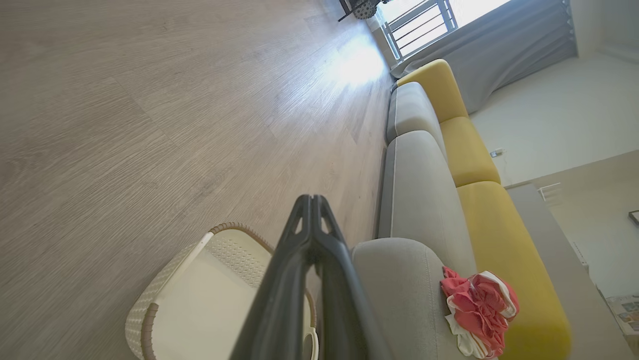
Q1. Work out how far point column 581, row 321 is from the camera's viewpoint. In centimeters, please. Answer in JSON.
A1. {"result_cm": 113.1}

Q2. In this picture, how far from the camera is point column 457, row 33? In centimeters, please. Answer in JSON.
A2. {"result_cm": 315.9}

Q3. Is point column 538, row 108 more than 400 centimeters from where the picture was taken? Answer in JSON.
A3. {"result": false}

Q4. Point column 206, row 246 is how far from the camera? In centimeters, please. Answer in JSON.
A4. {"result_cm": 43.6}

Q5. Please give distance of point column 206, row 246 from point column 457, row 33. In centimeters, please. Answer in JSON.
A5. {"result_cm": 394.4}

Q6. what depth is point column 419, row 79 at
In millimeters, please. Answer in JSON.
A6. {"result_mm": 2794}

